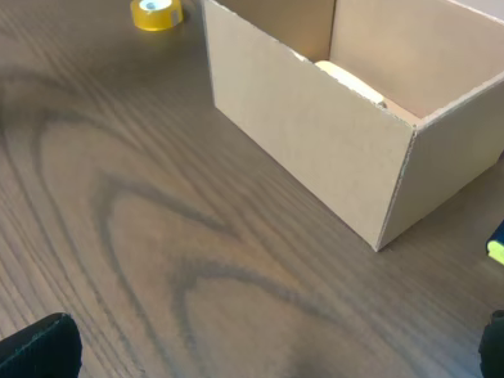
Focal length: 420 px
Going to the yellow tape roll and then back again, does the gripper move leftward first, in the camera's view?
yes
If the photo were mistakenly rotated 180 degrees and then flipped left-to-right, which side of centre would the yellow tape roll be on, right or left?
left
